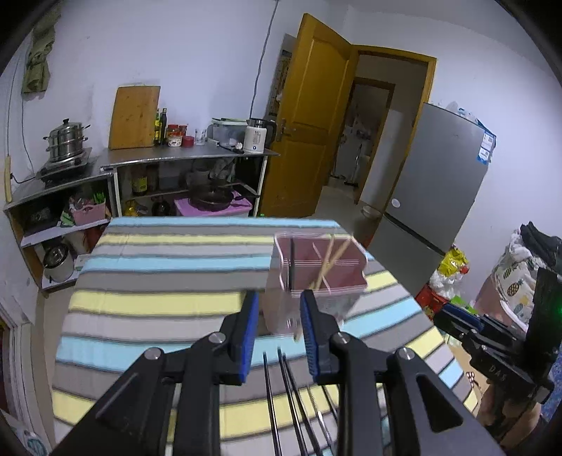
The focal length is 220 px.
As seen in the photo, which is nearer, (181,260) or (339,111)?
(181,260)

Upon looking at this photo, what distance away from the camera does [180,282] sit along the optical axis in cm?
37.6

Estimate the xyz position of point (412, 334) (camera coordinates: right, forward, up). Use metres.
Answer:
(0.288, 0.367, -0.201)

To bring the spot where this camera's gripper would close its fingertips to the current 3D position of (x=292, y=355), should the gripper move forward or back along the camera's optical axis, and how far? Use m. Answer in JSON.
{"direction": "forward", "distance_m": 0.177}

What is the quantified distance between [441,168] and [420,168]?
0.134 meters

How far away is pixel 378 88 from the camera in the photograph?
7.995 feet

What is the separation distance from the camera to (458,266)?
106.9cm

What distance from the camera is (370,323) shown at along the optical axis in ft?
1.268

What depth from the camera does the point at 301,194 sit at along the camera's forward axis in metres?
2.113

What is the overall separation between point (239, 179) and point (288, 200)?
0.523 metres

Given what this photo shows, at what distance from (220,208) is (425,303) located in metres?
1.605

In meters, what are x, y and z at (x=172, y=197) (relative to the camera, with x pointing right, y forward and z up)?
(-0.803, 1.477, 0.332)

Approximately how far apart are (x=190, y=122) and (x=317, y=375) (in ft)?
5.599

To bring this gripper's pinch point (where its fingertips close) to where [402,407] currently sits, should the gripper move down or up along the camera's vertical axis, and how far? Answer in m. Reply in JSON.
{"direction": "down", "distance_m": 0.021}

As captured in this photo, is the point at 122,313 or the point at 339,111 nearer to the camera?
the point at 122,313

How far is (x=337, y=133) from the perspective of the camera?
1.944m

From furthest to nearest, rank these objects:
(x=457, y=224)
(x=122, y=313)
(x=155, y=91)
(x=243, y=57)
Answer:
(x=243, y=57) → (x=155, y=91) → (x=457, y=224) → (x=122, y=313)

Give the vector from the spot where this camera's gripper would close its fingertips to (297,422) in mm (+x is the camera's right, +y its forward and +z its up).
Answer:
(26, 84, -209)

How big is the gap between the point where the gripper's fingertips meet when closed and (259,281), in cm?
30.3

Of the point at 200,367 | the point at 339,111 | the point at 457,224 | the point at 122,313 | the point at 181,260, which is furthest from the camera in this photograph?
the point at 339,111

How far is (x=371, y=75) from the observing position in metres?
2.323

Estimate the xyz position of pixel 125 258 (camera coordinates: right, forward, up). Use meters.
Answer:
(-0.325, 0.377, -0.037)

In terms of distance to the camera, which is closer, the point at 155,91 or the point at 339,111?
the point at 155,91

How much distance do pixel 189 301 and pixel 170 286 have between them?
52mm

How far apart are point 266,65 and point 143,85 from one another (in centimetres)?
103.0

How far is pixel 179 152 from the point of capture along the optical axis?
1109mm

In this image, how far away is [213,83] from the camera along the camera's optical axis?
125.2 centimetres
